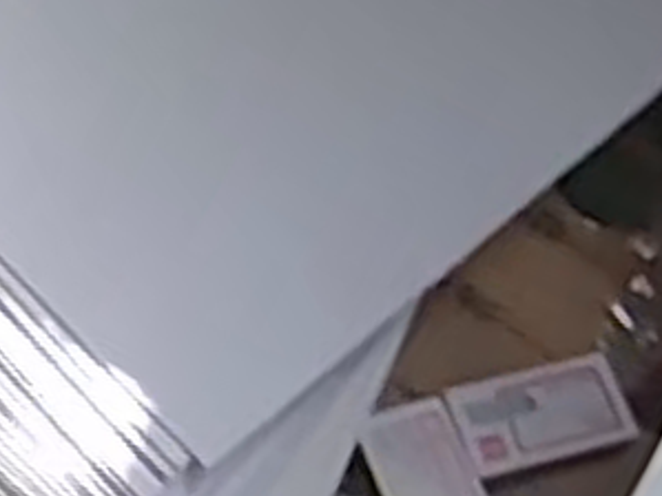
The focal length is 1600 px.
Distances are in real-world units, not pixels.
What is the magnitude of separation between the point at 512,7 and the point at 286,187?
130 mm

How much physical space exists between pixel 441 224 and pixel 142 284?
0.376 feet

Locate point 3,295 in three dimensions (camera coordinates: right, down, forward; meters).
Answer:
(-0.113, 0.016, 0.545)

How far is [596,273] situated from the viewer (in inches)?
26.15

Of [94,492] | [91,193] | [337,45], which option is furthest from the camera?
[337,45]

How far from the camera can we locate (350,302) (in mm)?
577

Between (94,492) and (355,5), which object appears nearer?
(94,492)

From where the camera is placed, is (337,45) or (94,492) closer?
(94,492)

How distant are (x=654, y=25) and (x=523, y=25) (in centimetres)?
5.1

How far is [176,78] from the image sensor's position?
24.46 inches

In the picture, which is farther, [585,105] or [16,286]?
[585,105]

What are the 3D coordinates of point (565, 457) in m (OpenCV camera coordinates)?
(0.088, 0.079, 0.609)

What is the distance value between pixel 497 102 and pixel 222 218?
12.1cm

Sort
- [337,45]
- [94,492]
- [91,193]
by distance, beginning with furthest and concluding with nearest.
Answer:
1. [337,45]
2. [91,193]
3. [94,492]

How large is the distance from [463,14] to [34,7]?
0.566 feet

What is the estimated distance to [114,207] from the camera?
0.583 m

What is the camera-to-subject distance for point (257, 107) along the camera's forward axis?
0.624 metres

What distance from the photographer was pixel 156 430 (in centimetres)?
52.5

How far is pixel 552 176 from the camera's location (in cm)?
61.7

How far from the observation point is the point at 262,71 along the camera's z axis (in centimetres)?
63.3

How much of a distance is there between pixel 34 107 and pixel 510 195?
0.594ft

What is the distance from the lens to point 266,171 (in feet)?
1.996

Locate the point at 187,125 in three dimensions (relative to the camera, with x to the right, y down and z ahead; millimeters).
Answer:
(-55, -47, 612)
